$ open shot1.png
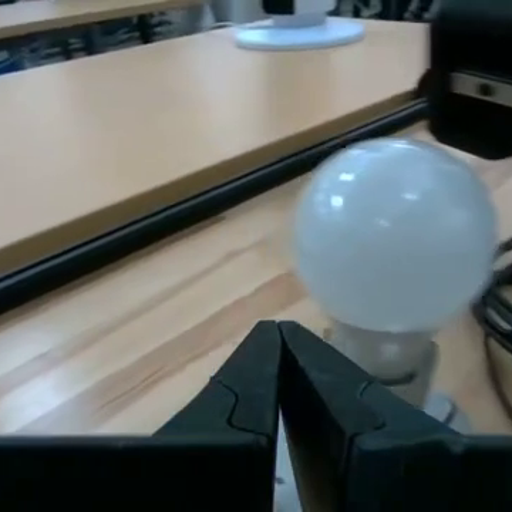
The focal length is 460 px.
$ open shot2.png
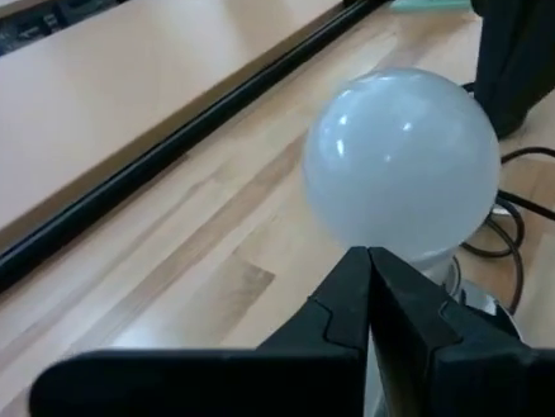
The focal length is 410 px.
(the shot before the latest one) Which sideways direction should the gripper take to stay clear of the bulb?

left

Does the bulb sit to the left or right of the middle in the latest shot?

right

